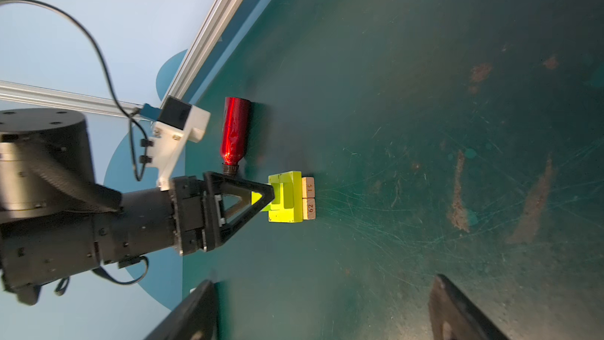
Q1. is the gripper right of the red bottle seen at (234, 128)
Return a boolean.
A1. true

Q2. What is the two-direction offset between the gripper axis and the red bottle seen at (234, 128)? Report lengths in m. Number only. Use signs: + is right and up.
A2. -0.145, -0.089

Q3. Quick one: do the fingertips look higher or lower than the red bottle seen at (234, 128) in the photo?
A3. lower

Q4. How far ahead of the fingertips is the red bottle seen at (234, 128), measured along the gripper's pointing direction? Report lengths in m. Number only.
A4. 0.369

